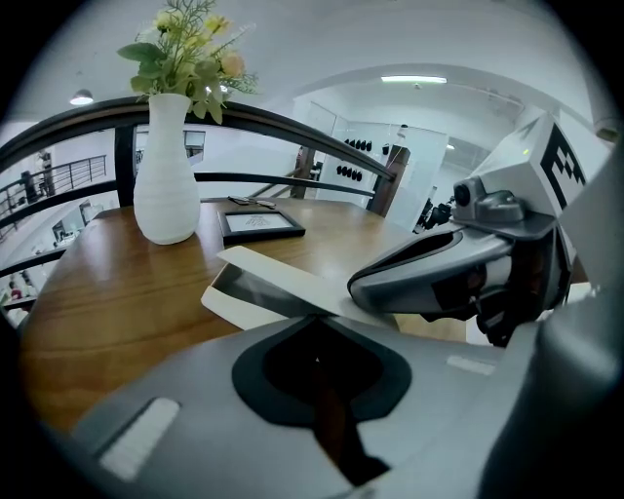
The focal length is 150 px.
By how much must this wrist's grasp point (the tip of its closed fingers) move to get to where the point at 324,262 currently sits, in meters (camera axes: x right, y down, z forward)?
(0.008, -0.028, 0.120)

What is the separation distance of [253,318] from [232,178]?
1.607 ft

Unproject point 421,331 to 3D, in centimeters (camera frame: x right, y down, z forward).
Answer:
(13.5, 10.7, 14.5)

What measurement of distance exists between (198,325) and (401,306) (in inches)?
6.23

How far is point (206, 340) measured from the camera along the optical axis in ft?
0.298

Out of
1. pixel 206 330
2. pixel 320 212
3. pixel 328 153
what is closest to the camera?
pixel 206 330

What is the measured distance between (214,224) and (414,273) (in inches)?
11.91

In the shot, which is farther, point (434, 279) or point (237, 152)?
point (237, 152)

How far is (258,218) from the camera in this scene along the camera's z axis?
291 millimetres

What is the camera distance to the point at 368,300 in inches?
3.65

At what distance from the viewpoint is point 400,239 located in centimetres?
44.1

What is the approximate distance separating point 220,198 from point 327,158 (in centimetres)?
379.8

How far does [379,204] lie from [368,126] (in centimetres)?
294.1

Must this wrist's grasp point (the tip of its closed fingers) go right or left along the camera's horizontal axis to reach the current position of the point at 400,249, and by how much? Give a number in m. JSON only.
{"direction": "right", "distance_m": 0.061}

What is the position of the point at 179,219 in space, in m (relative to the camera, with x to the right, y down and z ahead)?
(-0.189, -0.038, 0.162)

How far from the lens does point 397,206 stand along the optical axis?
2793mm

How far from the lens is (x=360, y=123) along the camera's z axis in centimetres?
285.3

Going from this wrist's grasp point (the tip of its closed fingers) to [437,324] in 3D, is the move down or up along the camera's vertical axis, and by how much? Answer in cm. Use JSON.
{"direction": "down", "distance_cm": 5.7}

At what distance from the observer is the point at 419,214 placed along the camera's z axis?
2.521 m

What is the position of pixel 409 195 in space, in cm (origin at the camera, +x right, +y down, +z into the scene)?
(191.7, -104.4, 257.5)

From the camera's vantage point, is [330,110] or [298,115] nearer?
[298,115]

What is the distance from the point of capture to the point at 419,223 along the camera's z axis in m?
3.381

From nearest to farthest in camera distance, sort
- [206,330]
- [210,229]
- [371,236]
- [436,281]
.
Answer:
[436,281], [206,330], [210,229], [371,236]

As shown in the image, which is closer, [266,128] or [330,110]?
[266,128]

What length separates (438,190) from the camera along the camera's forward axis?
2826 millimetres

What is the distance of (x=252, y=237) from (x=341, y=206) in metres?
0.494

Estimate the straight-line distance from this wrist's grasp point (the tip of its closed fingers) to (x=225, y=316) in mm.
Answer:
87
